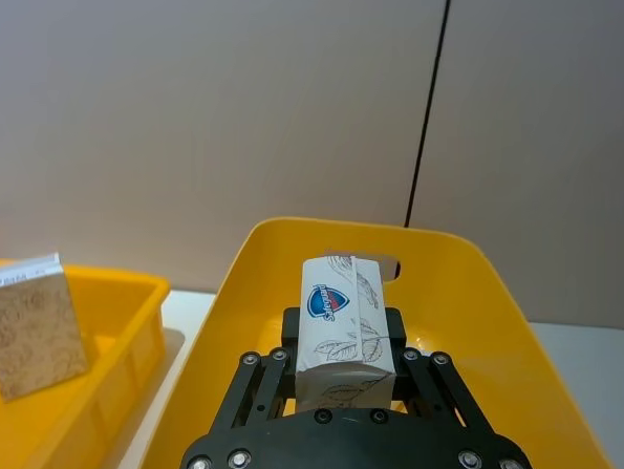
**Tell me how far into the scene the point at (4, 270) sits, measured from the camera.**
About 30.2 cm

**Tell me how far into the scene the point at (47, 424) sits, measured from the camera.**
About 30.3 cm

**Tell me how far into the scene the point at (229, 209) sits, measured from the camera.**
About 42.7 cm

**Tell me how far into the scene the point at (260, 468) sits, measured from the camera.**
About 10.6 cm

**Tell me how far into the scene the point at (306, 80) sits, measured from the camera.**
About 36.3 cm

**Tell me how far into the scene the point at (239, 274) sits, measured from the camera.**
About 32.6 cm

